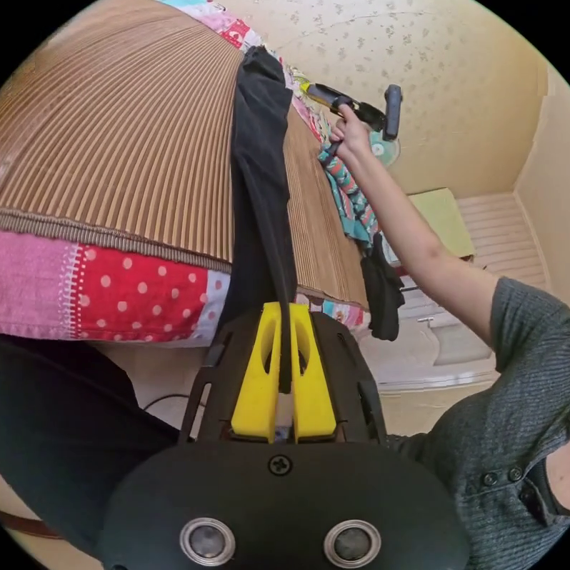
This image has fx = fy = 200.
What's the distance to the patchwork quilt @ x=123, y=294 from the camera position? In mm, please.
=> 126
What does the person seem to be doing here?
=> They seem to be handling or folding clothes on a bed using hand-held grippers.
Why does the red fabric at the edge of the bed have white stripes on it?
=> It has pale polka dots, not stripes.
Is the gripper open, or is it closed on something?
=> Closed on black fabric
